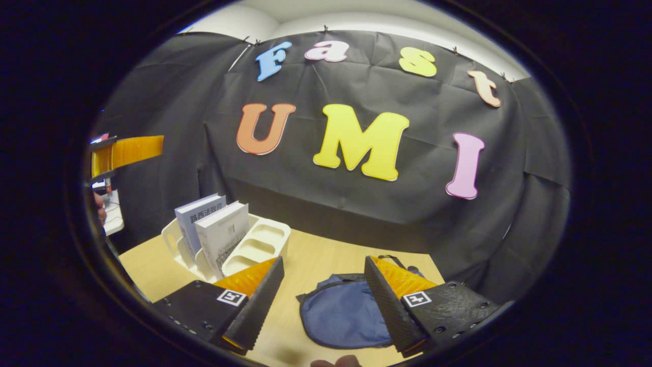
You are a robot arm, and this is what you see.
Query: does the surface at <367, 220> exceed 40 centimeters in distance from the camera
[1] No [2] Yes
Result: [2] Yes
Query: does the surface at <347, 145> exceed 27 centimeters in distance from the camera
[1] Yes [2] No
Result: [1] Yes
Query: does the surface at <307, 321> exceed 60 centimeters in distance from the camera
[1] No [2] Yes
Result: [1] No
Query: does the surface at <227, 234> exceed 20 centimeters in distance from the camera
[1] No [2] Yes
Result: [2] Yes
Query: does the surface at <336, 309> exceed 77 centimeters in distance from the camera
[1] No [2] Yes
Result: [1] No
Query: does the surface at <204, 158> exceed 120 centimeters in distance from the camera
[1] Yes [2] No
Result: [2] No
